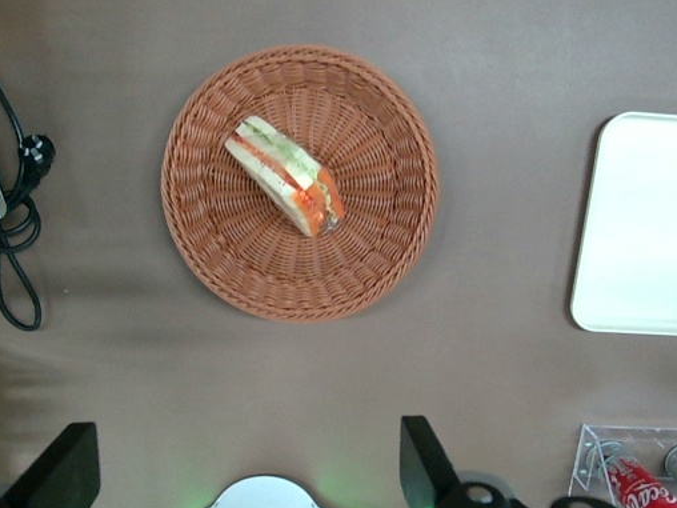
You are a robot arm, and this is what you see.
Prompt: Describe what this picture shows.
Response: A view from above shows a sandwich in a woven basket on a grey surface, with a pale tray, a black cable, a clear container holding a red can or bottle, and dark gripper parts along the bottom edge.

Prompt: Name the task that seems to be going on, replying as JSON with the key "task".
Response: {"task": "moving food between containers on a table"}

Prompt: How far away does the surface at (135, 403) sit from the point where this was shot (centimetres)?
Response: 64.4

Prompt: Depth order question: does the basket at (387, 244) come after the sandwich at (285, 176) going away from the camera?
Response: Yep

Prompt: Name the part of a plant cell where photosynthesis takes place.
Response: Photosynthesis takes place in the chloroplasts.

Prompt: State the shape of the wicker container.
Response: The wicker container is round.

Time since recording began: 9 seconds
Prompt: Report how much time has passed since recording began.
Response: 9 seconds have passed since recording began.

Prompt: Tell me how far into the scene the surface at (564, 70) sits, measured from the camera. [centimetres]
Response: 59.1

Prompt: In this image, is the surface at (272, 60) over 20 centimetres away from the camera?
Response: Yep

